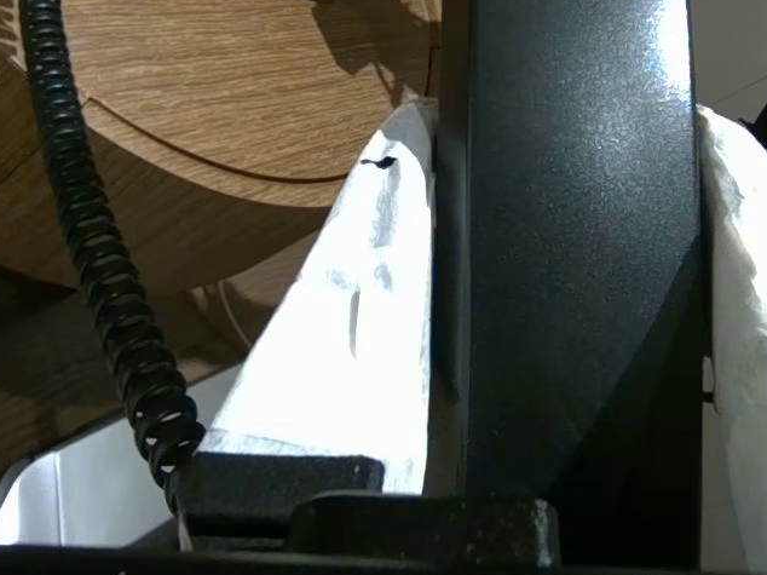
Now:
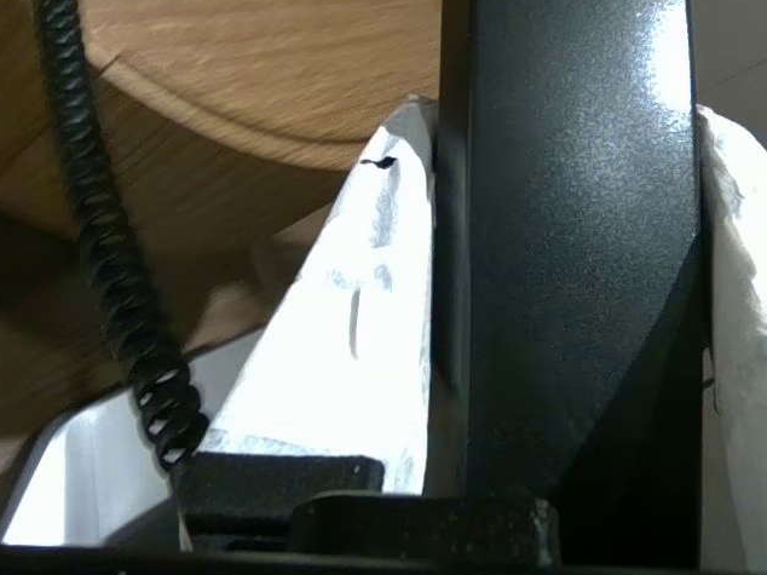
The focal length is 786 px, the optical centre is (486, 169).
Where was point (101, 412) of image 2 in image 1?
[63, 456]
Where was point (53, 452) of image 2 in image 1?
[14, 498]
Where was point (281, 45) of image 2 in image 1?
[249, 87]
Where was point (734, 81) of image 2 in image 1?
hidden
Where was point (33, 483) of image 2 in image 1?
out of view
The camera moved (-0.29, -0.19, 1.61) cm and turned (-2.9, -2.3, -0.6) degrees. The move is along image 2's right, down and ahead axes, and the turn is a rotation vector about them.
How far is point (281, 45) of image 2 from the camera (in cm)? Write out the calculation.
Match in image 1: (249, 87)
Lens distortion: small
With the camera's turn undone = (249, 87) rotated by (2.9, 2.3, 0.6) degrees = (283, 45)
Parallax in x = 283 - 281 = 2 px, too small to triangulate
Depth by eye: about 44.8 cm
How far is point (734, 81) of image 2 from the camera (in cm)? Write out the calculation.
Match in image 1: hidden, so can't triangulate
Depth by eye: about 97.5 cm
